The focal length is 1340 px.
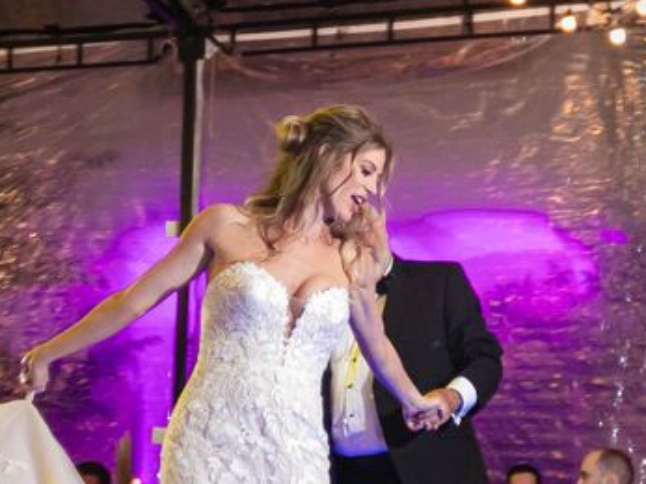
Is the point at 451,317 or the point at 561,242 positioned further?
the point at 561,242

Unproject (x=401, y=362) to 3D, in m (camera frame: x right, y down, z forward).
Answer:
(0.22, 0.34, 3.78)

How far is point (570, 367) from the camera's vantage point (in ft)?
24.2

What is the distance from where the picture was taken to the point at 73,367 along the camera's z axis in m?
8.14

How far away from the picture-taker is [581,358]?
7368 mm

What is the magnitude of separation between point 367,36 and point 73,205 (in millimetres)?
2090

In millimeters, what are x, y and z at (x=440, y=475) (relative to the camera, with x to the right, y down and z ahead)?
(329, 656, 3751)

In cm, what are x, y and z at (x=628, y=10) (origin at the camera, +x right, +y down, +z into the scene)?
(169, -128, 757)

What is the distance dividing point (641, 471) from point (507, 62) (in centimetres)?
244

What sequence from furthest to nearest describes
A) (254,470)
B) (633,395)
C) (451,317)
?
(633,395) > (451,317) > (254,470)

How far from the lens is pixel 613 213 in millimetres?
7497

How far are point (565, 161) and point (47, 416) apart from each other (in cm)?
346

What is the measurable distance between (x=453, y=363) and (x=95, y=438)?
4.44 meters

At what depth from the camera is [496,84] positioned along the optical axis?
309 inches

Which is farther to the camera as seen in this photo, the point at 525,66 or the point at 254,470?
the point at 525,66

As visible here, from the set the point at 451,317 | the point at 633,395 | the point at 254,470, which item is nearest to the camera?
the point at 254,470

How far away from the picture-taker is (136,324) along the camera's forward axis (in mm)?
8118

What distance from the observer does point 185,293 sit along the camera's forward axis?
7.58 m

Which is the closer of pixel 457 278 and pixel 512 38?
pixel 457 278

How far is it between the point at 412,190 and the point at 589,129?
1046 mm

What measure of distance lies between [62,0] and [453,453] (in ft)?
17.0

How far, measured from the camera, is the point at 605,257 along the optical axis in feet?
24.4

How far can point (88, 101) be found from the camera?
8.46 m
